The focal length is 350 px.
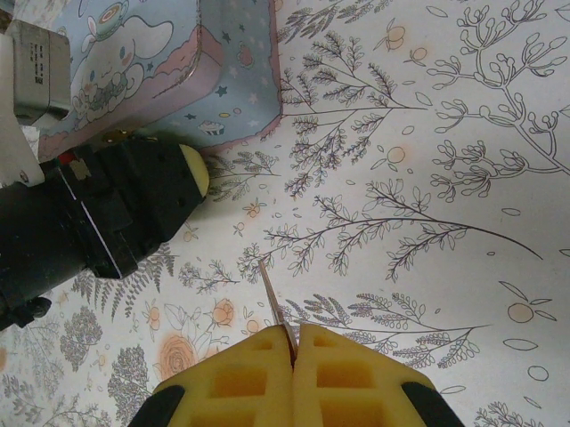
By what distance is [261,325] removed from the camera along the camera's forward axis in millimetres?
210

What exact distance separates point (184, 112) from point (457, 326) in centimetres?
17.4

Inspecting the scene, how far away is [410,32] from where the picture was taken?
18.5 cm

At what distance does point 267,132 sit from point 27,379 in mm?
379

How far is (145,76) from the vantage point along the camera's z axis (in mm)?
185

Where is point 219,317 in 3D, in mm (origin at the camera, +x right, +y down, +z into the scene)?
(-45, 69, 230)

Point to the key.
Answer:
[272,297]

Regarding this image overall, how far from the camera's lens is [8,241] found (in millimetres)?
150

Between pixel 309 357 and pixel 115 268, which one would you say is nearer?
pixel 309 357

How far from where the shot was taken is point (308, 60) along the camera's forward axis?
22.1 cm

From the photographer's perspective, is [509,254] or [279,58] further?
[279,58]

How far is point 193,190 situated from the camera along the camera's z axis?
21.5 centimetres

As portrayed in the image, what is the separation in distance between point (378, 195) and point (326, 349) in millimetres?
119

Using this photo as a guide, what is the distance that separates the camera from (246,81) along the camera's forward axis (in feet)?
0.641

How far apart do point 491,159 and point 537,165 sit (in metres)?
0.017

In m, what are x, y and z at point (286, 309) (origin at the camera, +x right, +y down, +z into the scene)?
(-0.001, 0.056, 0.202)

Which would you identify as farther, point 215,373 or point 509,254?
point 509,254

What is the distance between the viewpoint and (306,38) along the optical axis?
22.5 cm
